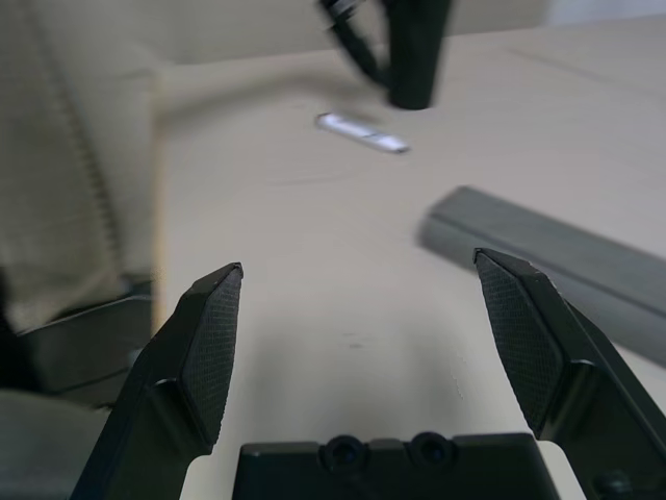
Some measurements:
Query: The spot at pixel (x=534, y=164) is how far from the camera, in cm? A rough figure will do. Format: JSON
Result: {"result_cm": 36}
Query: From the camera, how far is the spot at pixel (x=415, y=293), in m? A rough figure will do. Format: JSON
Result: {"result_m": 0.24}
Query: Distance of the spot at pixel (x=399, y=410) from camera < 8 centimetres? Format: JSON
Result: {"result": false}
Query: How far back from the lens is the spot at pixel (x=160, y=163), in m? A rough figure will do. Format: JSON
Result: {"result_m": 0.37}
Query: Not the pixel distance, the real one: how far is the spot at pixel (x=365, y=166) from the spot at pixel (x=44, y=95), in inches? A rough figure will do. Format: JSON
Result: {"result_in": 31}
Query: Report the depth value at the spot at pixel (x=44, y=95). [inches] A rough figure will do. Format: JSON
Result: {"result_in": 32}
